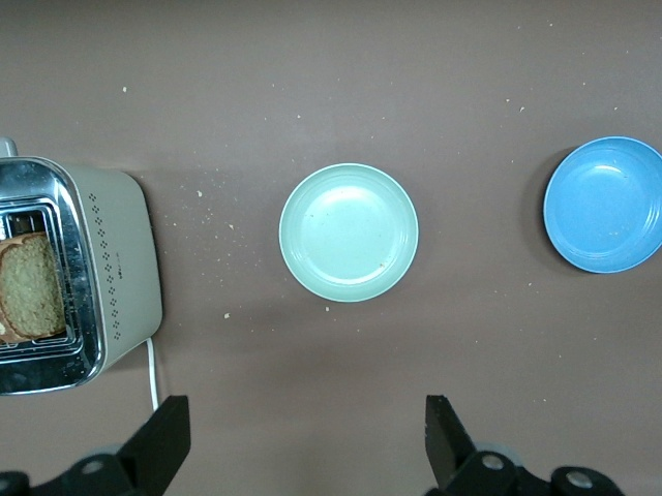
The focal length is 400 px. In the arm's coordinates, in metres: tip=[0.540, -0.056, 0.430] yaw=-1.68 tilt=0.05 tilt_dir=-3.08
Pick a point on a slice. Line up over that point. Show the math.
Slice: at (31, 295)
Spot straight below the gripper: (324, 253)
Offset right in the picture ≈ -0.301 m
Offset up in the picture ≈ -0.011 m
Picture right, in the arm's axes = (cos(yaw), sin(yaw)) = (cos(-1.68), sin(-1.68)) = (-0.109, -0.994)
Picture up, in the arm's axes = (-sin(yaw), cos(yaw)) = (0.994, -0.109)
Move = offset right × picture right + offset up × picture up = -0.301 × (-0.109, -0.994) + (-0.011) × (0.994, -0.109) = (0.022, 0.300) m
Goal = tip + move = (0.540, -0.056) + (0.022, 0.300) = (0.562, 0.244) m
Length of the move = √(0.022² + 0.300²) = 0.301 m
Lined up before the move (within 0.02 m)? 0.301 ≥ 0.02, so no
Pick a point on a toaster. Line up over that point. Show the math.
Toaster: at (90, 211)
Spot straight below the gripper: (324, 253)
Offset right in the picture ≈ -0.247 m
Offset up in the picture ≈ 0.073 m
Picture right, in the arm's axes = (cos(yaw), sin(yaw)) = (cos(-1.68), sin(-1.68)) = (-0.109, -0.994)
Picture up, in the arm's axes = (-sin(yaw), cos(yaw)) = (0.994, -0.109)
Move = offset right × picture right + offset up × picture up = -0.247 × (-0.109, -0.994) + 0.073 × (0.994, -0.109) = (0.099, 0.238) m
Goal = tip + move = (0.540, -0.056) + (0.099, 0.238) = (0.639, 0.182) m
Length of the move = √(0.099² + 0.238²) = 0.258 m
Lined up before the move (within 0.02 m)? 0.258 ≥ 0.02, so no
